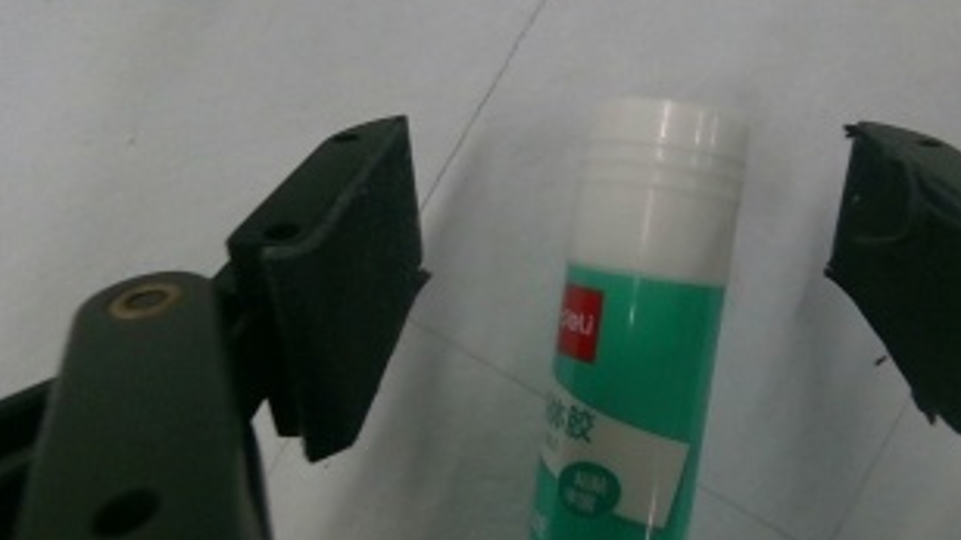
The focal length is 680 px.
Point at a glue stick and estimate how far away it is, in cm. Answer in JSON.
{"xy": [631, 388], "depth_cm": 9.5}
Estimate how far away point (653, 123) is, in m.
0.10
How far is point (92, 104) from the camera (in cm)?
12.1
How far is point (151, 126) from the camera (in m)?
0.12
